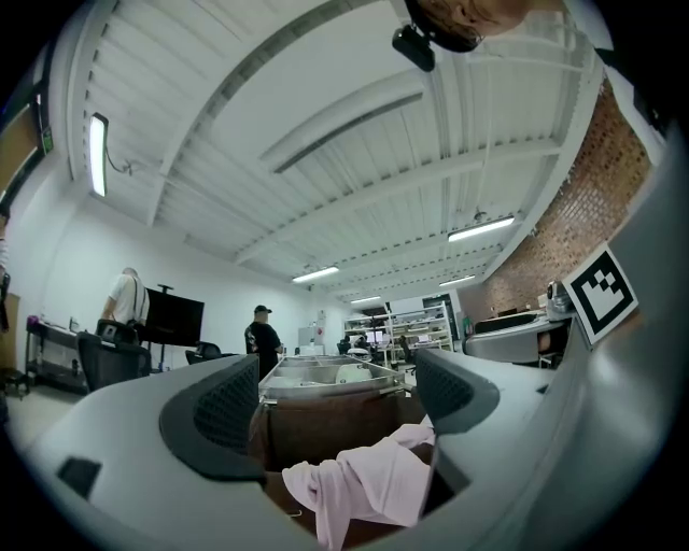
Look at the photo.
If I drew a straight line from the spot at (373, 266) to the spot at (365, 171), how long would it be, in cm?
The distance is about 277.2 centimeters.
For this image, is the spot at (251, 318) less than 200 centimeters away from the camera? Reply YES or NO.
NO
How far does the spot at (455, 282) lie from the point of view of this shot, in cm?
Close to 439.7 centimeters.
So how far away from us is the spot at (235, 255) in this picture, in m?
It's roughly 3.190 meters from the lens.
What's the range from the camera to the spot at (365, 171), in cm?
Roughly 171.3 centimeters.
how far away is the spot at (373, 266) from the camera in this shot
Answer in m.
That's 4.233 meters.
